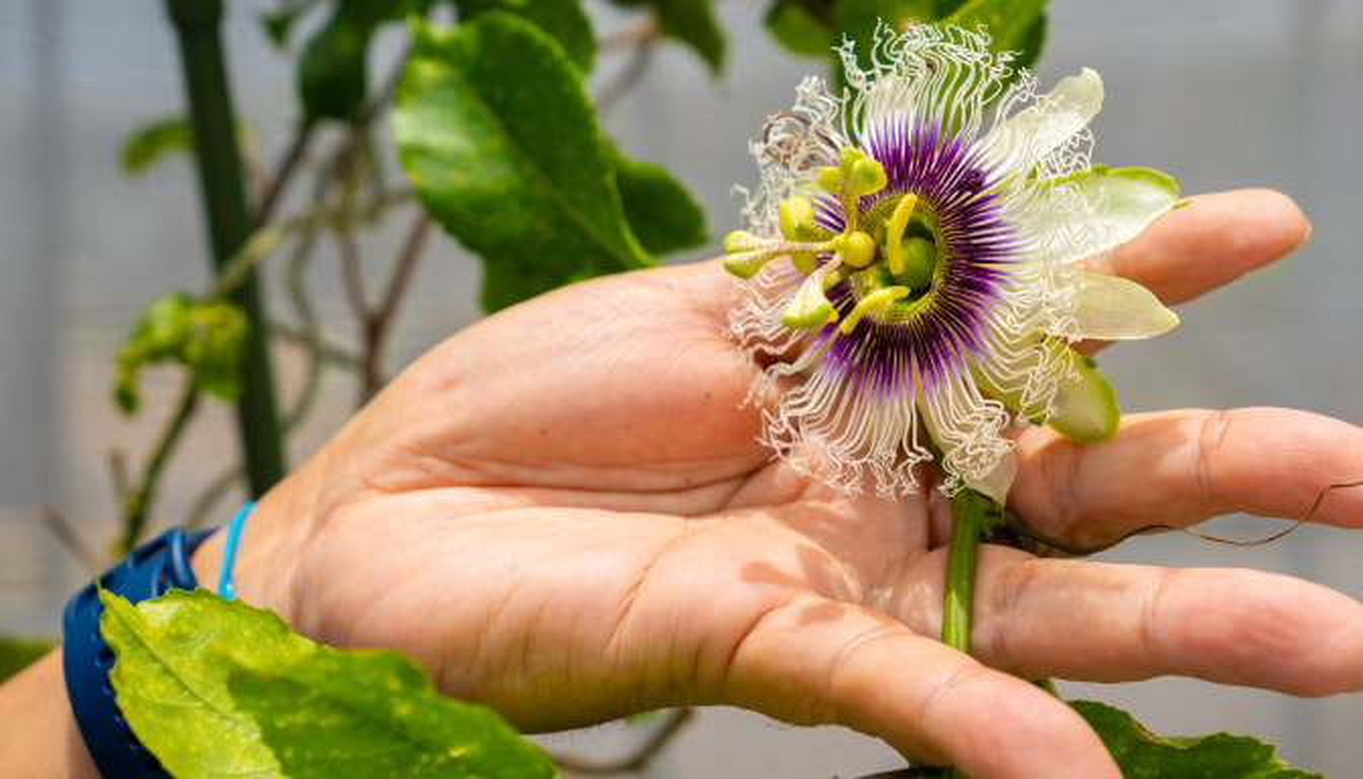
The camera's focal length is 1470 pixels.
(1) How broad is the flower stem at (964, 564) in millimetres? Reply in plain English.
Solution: Probably around 4 millimetres.
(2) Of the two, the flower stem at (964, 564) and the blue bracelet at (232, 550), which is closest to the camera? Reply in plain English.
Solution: Closer: the flower stem
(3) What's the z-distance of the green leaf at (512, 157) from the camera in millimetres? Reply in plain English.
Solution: The camera is 274 millimetres from the green leaf at (512, 157).
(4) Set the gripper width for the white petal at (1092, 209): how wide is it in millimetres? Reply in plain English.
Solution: About 12 millimetres across.
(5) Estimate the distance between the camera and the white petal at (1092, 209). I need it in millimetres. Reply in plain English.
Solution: 211 millimetres from the camera.
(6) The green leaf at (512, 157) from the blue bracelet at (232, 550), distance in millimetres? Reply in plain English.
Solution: About 89 millimetres.
